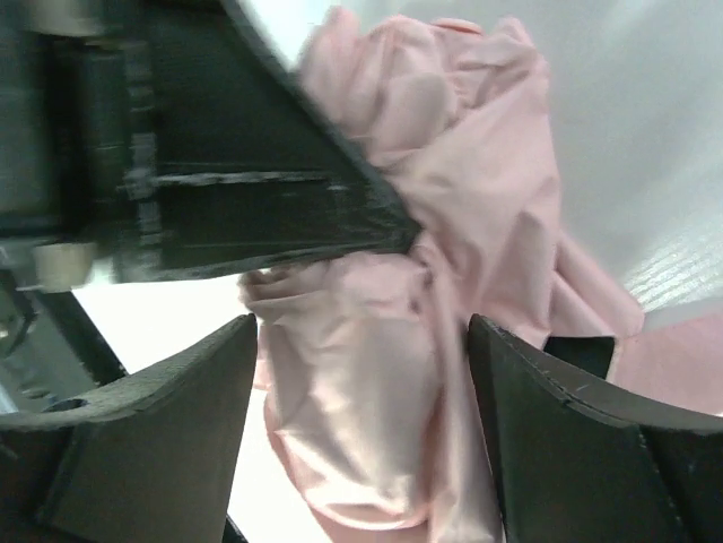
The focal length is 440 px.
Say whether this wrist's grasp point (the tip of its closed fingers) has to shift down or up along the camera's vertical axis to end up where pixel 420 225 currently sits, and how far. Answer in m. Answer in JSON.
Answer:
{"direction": "up", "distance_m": 0.032}

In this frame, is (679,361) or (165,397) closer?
(165,397)

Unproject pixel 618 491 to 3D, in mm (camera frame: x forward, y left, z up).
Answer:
(61, -36, -31)

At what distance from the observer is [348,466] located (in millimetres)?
137

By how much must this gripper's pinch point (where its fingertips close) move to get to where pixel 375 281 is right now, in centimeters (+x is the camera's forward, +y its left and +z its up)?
(-1.9, -0.5, 1.5)

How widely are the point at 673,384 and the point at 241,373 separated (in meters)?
0.160

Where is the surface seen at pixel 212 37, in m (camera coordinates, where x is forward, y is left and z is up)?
(0.103, 0.035, 0.056)

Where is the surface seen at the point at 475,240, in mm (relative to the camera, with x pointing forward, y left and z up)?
(138, -35, 11)

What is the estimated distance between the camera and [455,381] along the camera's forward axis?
5.28 inches

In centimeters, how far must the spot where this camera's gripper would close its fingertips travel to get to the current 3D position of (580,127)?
10.8

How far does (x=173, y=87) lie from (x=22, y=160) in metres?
0.034

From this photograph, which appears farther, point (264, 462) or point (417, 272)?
point (264, 462)

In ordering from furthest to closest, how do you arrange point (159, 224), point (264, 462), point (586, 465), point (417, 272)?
point (264, 462), point (417, 272), point (159, 224), point (586, 465)

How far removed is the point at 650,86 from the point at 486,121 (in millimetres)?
61

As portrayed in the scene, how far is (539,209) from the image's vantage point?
0.464 feet

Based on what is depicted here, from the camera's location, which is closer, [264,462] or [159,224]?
[159,224]

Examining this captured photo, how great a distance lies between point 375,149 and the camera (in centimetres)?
14.0

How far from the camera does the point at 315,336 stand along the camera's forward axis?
0.448ft

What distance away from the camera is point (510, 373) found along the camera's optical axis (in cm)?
10.6

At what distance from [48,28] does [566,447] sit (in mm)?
126

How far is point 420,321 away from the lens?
0.135 m

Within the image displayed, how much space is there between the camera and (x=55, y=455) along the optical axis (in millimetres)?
53

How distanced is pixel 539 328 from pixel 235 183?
0.343 feet

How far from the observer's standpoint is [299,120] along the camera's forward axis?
117 mm

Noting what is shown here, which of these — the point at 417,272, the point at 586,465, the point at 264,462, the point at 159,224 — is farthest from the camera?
the point at 264,462

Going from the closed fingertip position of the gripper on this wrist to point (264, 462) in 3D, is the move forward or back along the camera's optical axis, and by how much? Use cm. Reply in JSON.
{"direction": "forward", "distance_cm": 12.0}

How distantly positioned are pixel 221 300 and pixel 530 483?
0.656 feet
